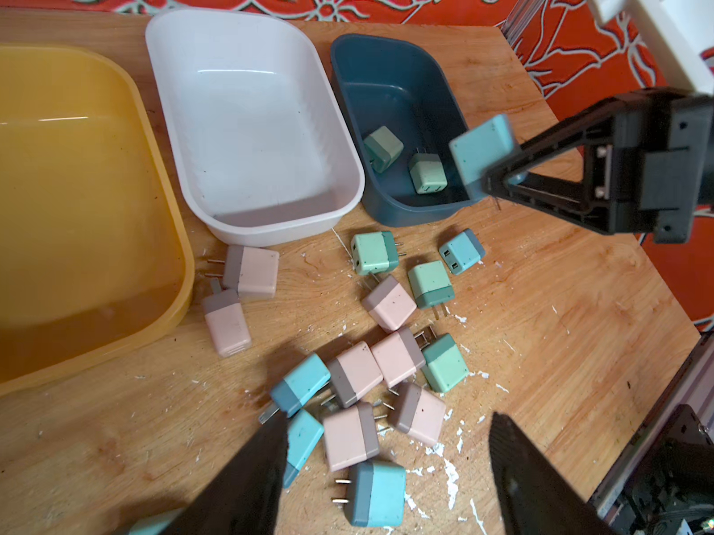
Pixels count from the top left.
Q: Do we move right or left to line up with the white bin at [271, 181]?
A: left
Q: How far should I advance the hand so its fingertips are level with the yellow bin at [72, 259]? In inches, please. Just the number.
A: 6.4
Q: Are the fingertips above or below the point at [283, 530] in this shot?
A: above
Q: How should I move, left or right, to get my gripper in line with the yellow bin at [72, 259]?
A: left
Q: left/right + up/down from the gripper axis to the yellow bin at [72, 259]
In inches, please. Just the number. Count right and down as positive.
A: (-10.3, 1.0)
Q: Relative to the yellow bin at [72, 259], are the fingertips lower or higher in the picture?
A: lower
